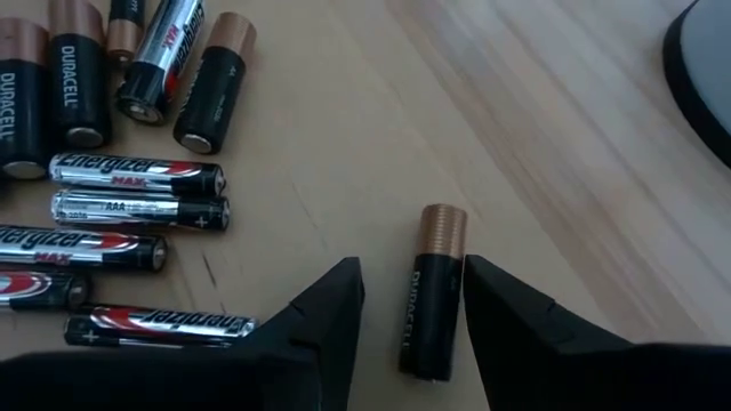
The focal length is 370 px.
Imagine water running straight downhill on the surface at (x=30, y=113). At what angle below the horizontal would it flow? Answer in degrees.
Approximately 32°

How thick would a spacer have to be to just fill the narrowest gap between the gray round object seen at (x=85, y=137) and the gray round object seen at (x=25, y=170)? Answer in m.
Approximately 0.009m

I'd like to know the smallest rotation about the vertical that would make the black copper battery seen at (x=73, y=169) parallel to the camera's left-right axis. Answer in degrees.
Approximately 0°

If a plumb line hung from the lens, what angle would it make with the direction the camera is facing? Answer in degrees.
Approximately 24°

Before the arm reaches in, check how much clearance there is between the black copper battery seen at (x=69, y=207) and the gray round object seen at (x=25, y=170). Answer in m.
Approximately 0.010m

